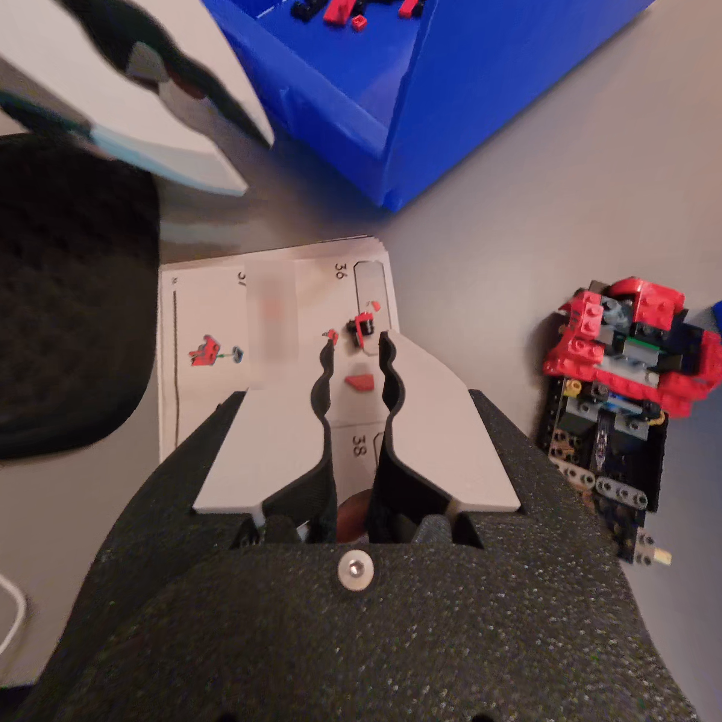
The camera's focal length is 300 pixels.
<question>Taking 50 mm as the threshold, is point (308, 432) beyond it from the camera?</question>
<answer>Yes</answer>
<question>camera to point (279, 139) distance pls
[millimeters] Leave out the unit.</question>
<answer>195</answer>
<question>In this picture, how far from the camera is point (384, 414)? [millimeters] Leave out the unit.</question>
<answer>157</answer>
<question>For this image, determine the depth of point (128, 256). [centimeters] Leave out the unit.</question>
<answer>16.3</answer>
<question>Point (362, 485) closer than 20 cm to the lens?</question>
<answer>Yes</answer>
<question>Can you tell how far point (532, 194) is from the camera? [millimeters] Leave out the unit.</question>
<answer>186</answer>
